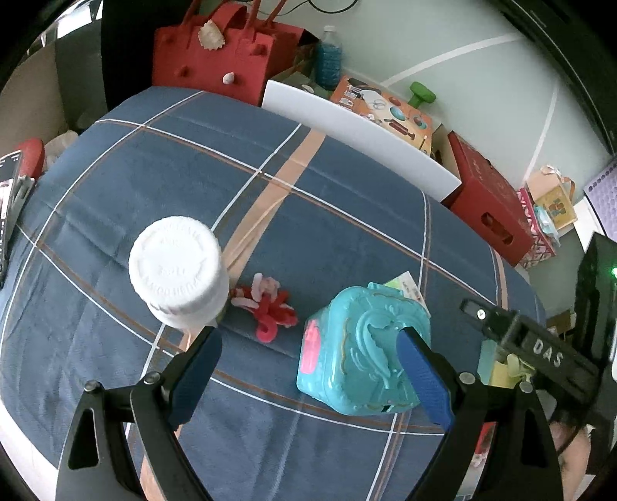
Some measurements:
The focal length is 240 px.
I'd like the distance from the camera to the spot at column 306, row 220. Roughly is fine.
Roughly 253 millimeters.
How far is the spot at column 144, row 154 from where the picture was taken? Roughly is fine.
Roughly 219 millimeters.
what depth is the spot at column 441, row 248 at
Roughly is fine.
Roughly 313 millimeters.
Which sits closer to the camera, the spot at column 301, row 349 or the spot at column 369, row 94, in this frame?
The spot at column 301, row 349.
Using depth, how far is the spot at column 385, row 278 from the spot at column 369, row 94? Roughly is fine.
Roughly 415 millimeters.
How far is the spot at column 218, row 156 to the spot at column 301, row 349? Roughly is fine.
Roughly 237 millimeters.
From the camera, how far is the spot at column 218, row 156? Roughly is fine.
Roughly 252 millimeters.
